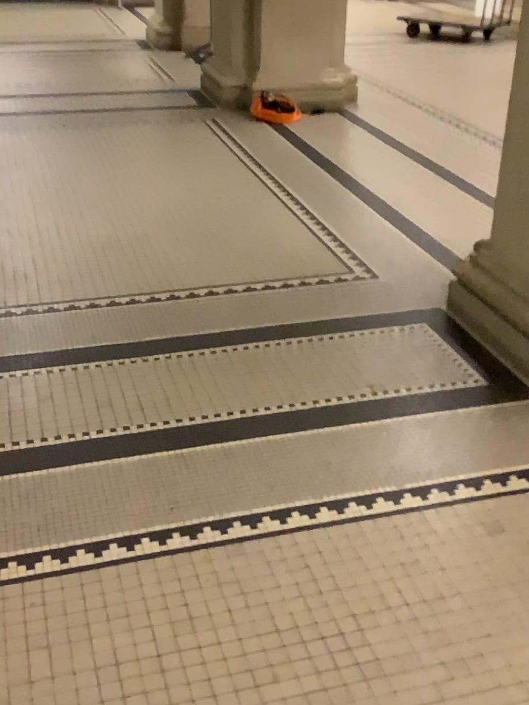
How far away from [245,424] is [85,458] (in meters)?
0.49

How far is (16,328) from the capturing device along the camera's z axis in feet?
11.0

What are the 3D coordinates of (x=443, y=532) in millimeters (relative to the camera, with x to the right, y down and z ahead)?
(455, 454, 2350)

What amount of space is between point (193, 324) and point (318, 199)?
62.3 inches

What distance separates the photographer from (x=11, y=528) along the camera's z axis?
234 centimetres

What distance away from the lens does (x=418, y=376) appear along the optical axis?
306 cm

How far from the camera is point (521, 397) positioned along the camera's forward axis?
9.66 feet

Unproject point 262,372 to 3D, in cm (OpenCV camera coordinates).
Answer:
(-1, 7, 307)

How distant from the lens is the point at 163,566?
2.22 metres

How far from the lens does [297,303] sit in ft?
11.7

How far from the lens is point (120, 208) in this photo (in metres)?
4.54

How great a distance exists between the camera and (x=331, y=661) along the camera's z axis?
1.96 metres

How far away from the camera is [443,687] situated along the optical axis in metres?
1.91

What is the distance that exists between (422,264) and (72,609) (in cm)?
240

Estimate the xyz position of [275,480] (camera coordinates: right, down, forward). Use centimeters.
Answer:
(3, 35, 254)

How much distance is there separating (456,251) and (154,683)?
2773 millimetres
